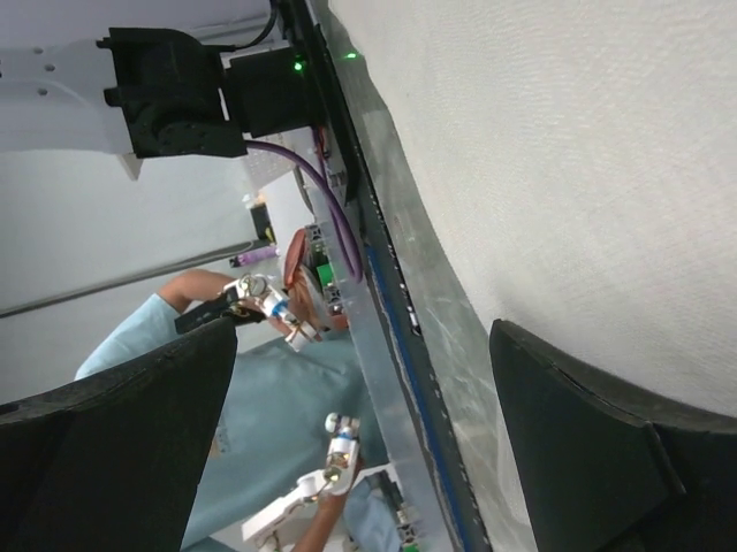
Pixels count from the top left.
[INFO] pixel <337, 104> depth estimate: 33 cm
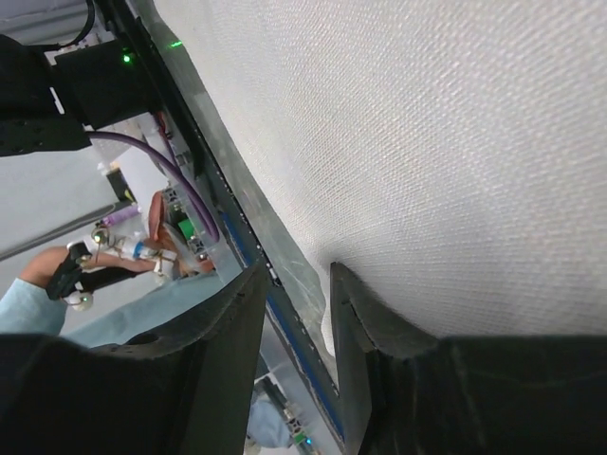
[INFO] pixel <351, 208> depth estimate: 12 cm
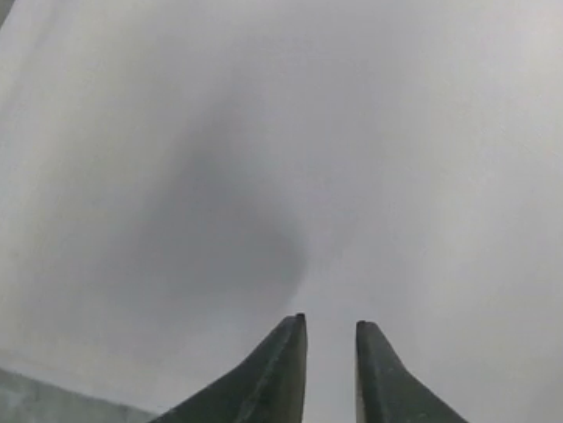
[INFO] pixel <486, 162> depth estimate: 20 cm
